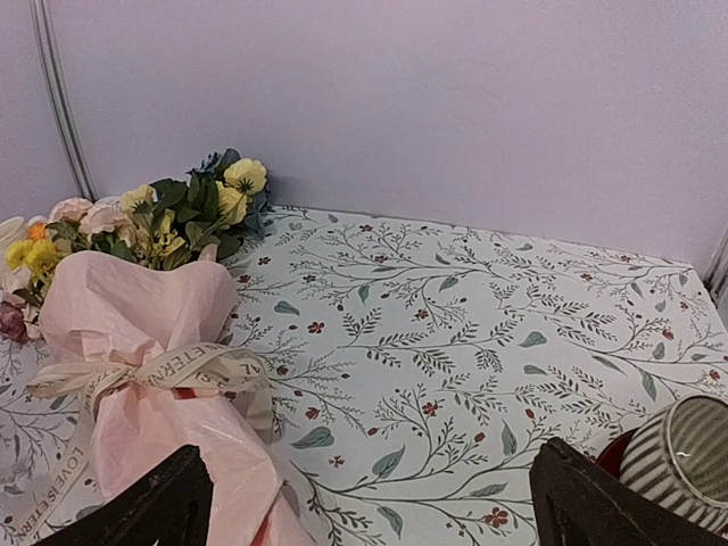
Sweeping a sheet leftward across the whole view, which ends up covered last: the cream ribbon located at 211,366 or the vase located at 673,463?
The cream ribbon.

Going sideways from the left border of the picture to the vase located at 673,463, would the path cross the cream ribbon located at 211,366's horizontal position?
Yes.

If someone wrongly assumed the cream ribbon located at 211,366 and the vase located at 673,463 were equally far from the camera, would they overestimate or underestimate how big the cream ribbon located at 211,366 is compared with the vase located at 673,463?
Underestimate.

